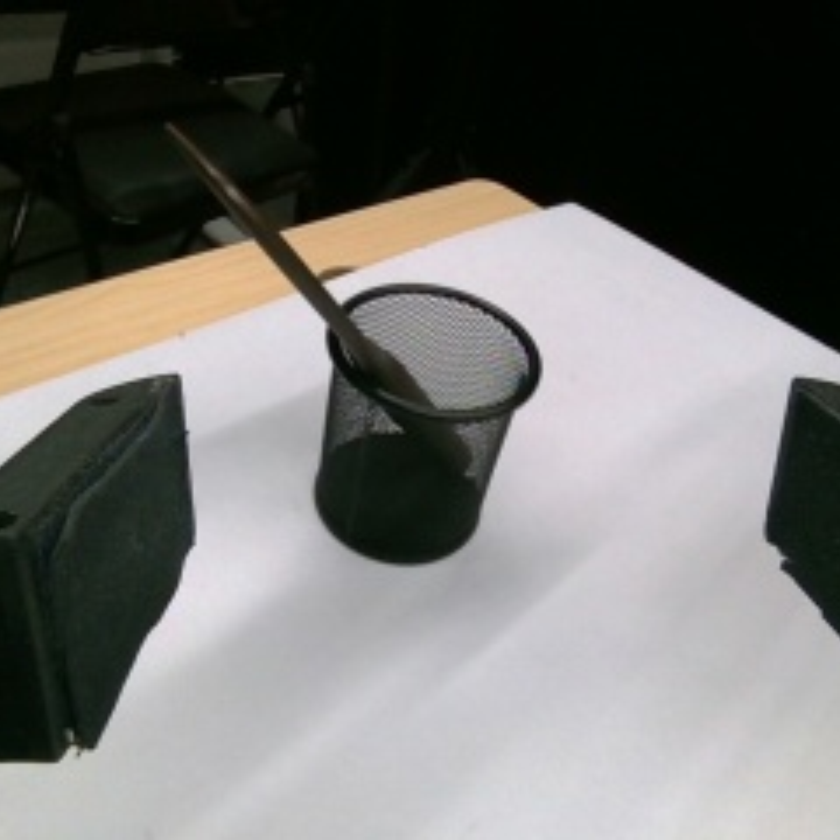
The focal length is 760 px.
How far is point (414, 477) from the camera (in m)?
0.32
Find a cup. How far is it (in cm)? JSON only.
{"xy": [411, 449], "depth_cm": 30.5}
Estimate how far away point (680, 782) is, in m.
0.30
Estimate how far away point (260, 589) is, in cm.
33.0
